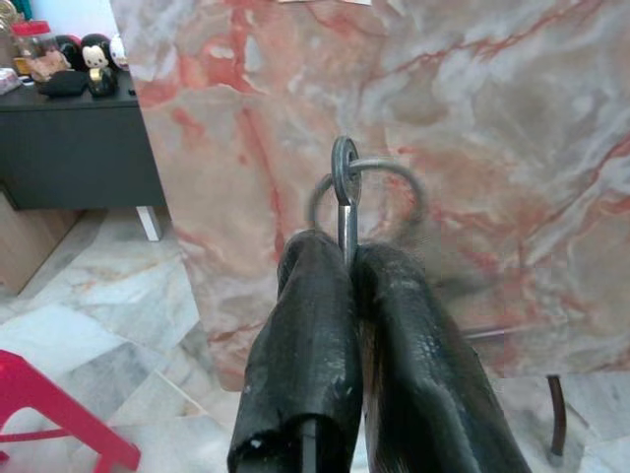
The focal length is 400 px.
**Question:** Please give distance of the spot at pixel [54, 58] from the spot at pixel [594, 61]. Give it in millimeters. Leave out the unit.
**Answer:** 1384

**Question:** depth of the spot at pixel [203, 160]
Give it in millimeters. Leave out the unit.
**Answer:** 462

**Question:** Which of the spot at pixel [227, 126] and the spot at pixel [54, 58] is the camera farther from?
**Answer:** spot at pixel [54, 58]

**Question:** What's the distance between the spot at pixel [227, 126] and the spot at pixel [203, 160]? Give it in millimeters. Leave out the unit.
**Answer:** 52

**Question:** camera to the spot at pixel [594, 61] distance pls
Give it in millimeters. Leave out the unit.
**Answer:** 413

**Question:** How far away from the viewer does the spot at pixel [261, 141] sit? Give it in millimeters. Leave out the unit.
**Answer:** 451

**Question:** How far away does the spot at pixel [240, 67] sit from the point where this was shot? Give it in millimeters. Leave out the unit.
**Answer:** 407

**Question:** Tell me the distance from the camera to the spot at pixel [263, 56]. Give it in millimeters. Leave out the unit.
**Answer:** 401

